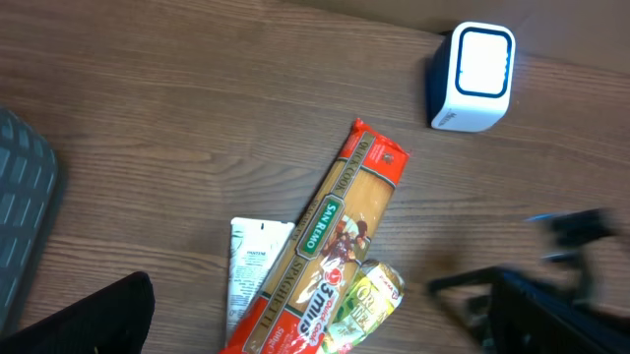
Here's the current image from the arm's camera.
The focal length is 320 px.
**Question:** you're the gripper. is the yellow-green packet less than 500 millimetres from your fingertips? Answer in JSON.
**Answer:** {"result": true}

